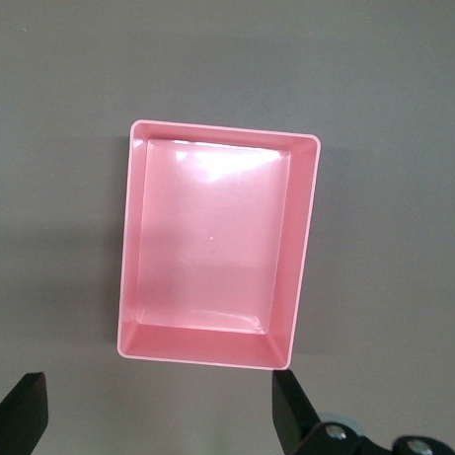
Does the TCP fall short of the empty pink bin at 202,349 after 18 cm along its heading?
Yes
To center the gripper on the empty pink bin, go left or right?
My answer: right.
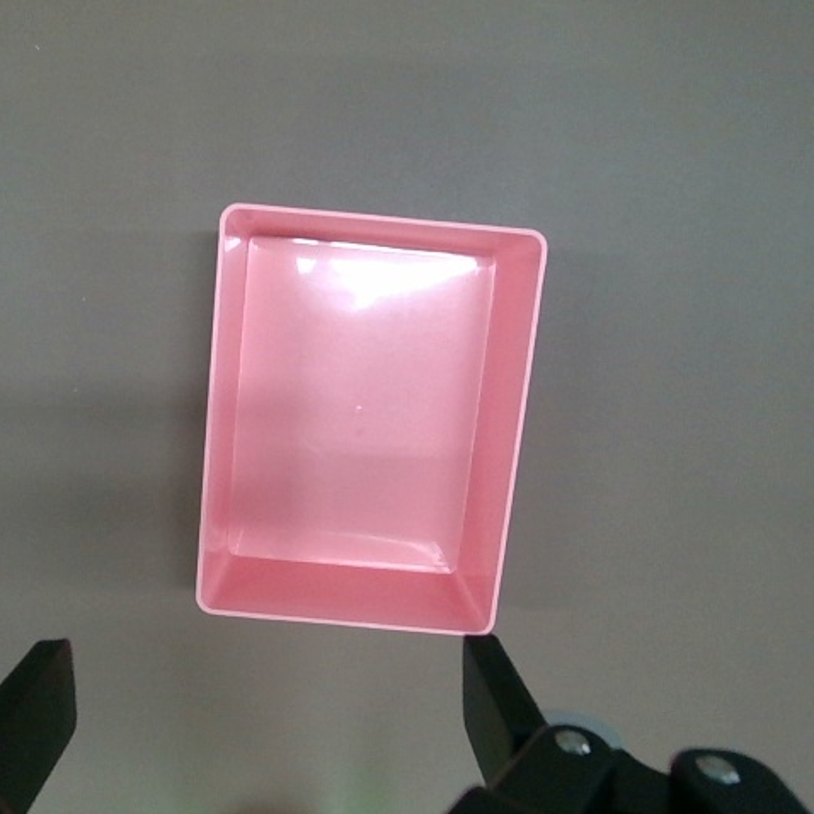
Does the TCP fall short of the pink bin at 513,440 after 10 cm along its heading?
Yes
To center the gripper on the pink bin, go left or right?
My answer: right.
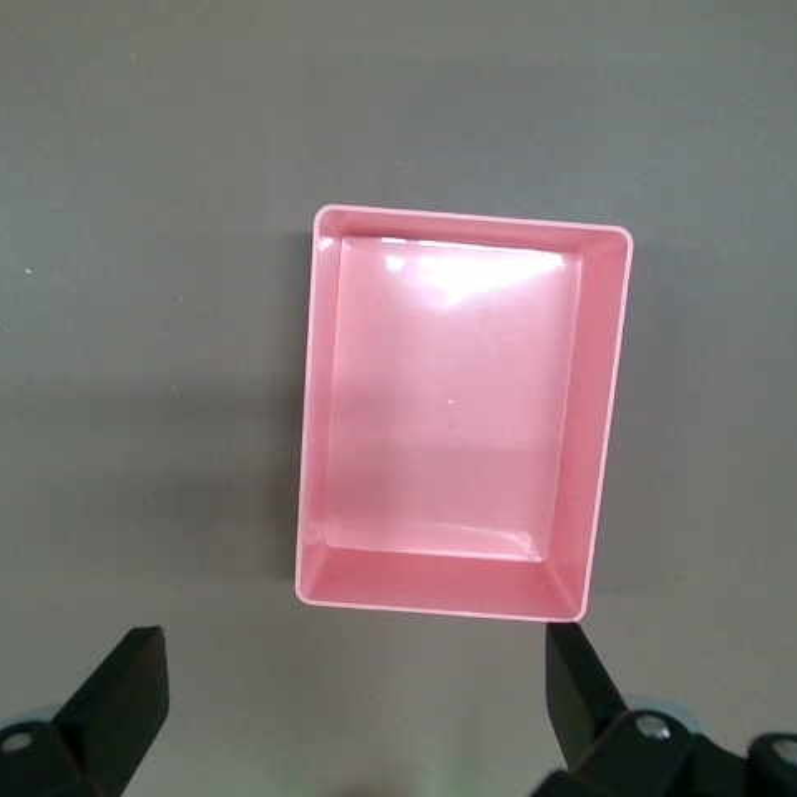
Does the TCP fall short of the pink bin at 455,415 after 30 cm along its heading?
Yes
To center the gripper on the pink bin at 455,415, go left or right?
My answer: right.
